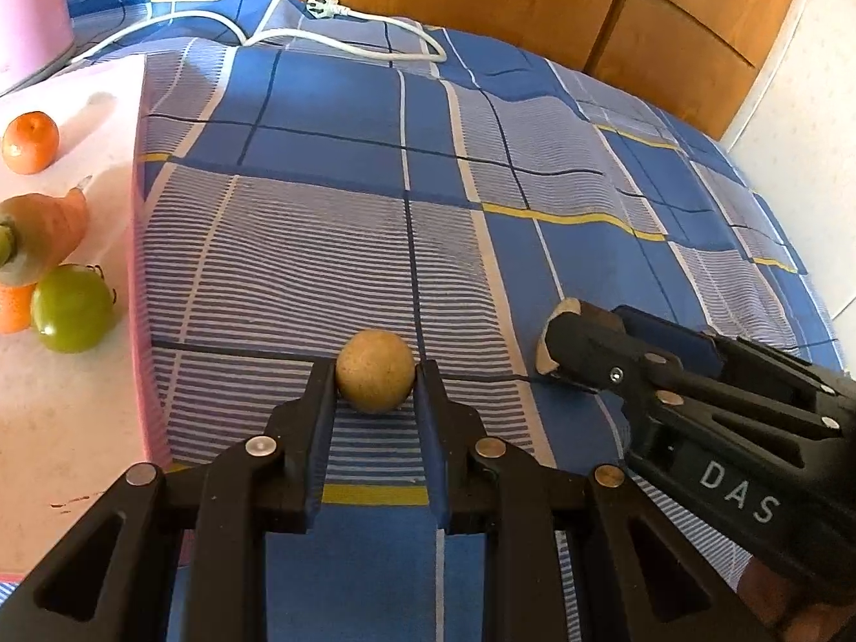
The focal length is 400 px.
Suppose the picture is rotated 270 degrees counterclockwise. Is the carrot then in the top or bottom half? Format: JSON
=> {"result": "top"}
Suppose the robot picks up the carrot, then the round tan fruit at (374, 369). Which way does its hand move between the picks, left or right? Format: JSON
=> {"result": "right"}
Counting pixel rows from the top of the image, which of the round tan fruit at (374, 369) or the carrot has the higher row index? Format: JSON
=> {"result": "the round tan fruit"}
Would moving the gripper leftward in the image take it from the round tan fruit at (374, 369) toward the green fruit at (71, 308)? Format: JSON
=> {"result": "yes"}
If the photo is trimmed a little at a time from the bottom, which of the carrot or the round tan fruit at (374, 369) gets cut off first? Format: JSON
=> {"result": "the round tan fruit"}
